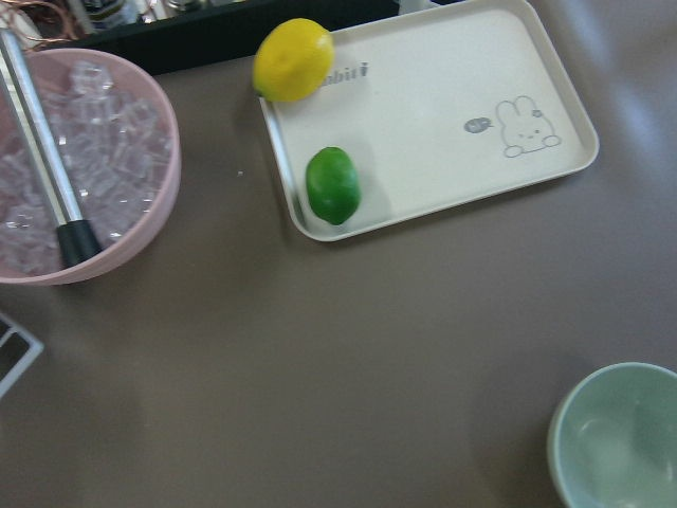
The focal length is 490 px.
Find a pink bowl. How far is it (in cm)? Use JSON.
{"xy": [50, 66], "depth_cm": 41.4}
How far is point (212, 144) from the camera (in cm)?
48.2
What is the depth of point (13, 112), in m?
0.38
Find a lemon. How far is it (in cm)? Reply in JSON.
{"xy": [294, 57], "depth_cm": 45.0}
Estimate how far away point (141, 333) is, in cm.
42.7
